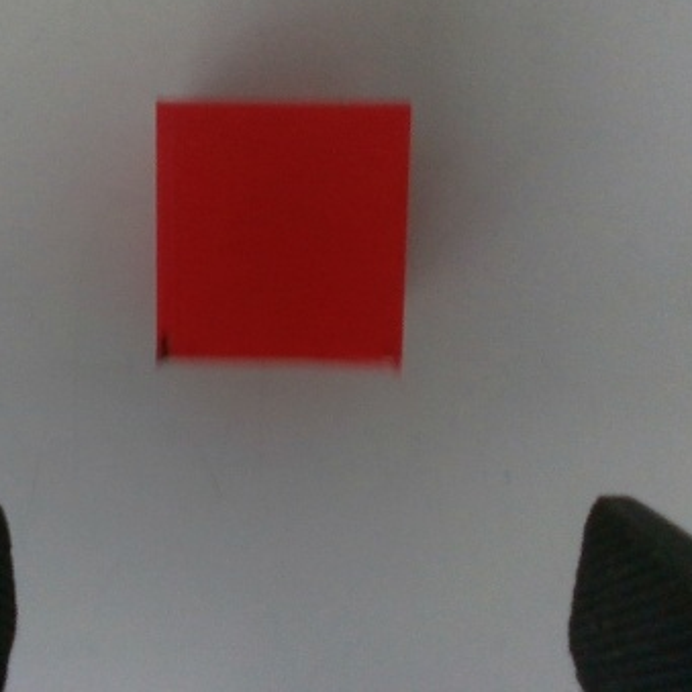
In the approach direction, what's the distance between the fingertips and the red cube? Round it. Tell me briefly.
Still 8 cm.
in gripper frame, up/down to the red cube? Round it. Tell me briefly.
Shift 4 cm up to line up.
